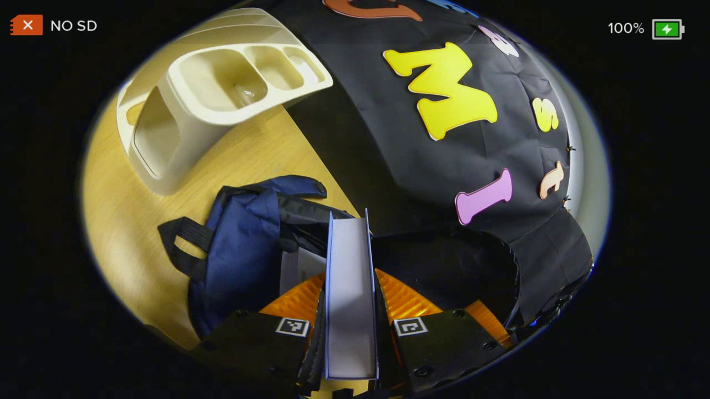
Out of the book at (349, 266) and the spot at pixel (473, 157), which is closer in? Use a full sentence.

Between the book at (349, 266) and the spot at pixel (473, 157), the lens is nearest to the book at (349, 266).

Estimate how far from the lens the spot at pixel (353, 234) is. Use a full sentence.

The depth of the spot at pixel (353, 234) is 0.145 m.

What distance separates the book at (349, 266) from the wooden table at (266, 144)? Use a full sentence.

distance from the book at (349, 266) to the wooden table at (266, 144) is roughly 0.347 m

From the camera's point of view, how much farther is the spot at pixel (362, 176) than the wooden table at (266, 144)? Use a full sentence.

Depth-wise, the spot at pixel (362, 176) exceeds the wooden table at (266, 144) by 0.193 m.

Which of these is closer to the viewer: the spot at pixel (431, 170) or the spot at pixel (323, 303)? Use a full sentence.

Between the spot at pixel (323, 303) and the spot at pixel (431, 170), the nearer to the camera turns out to be the spot at pixel (323, 303).

